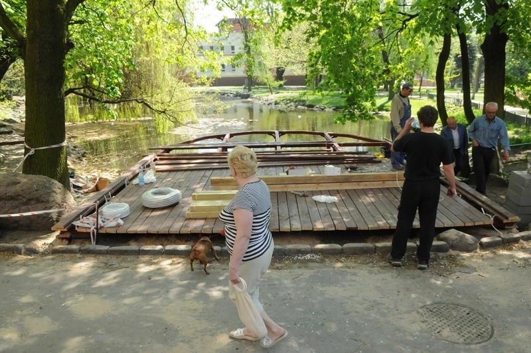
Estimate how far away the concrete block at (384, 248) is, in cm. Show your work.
Opposite edges: (375, 248), (391, 248)
Actual size ≈ 22.5 cm
Size in the image = 391 - 375 = 16 px
Focal length ≈ 380 px
Distance from the camera = focal length * actual size / size in the image = 380 * 22.5 / 16 = 534.4 cm
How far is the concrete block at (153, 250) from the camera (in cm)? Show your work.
Opposite edges: (139, 250), (163, 250)
Actual size ≈ 34.1 cm
Size in the image = 163 - 139 = 24 px
Distance from the camera = focal length * actual size / size in the image = 380 * 34.1 / 24 = 539.9 cm
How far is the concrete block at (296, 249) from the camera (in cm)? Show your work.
Opposite edges: (284, 250), (311, 248)
Actual size ≈ 37.6 cm
Size in the image = sqrt((311 - 284)^2 + (250 - 248)^2) = 27 px
Distance from the camera = focal length * actual size / size in the image = 380 * 37.6 / 27 = 529.2 cm
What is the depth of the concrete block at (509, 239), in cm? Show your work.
Opposite edges: (501, 239), (519, 236)
Actual size ≈ 25.7 cm
Size in the image = sqrt((519 - 501)^2 + (239 - 236)^2) = 18 px
Distance from the camera = focal length * actual size / size in the image = 380 * 25.7 / 18 = 542.6 cm
